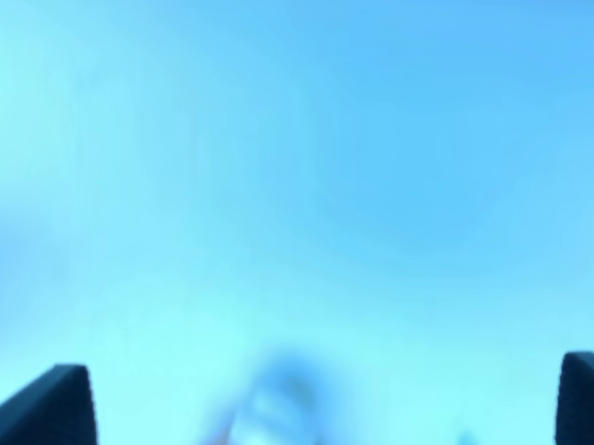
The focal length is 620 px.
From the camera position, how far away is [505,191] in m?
0.215

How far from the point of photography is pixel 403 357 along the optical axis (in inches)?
8.91

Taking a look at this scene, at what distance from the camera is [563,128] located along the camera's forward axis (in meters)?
0.211

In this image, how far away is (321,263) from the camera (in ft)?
0.736

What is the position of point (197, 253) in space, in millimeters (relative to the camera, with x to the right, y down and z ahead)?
(-36, 12, 228)

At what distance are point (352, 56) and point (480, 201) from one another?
67 mm

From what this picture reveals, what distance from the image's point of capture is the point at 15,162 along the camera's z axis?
0.751ft

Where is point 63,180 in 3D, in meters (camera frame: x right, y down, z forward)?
(-0.085, -0.015, 0.228)

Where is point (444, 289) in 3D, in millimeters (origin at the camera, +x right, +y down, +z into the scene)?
(53, 24, 222)

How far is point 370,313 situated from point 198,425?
0.079 m

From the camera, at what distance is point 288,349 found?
230mm

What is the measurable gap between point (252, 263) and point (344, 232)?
36mm

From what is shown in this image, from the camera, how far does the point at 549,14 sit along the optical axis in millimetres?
207

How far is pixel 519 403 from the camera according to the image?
0.225 meters

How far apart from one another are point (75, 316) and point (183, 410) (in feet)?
0.176

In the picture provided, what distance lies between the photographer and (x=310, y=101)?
217mm

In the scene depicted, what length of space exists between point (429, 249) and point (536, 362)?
0.183ft

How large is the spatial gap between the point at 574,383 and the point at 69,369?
0.295 ft
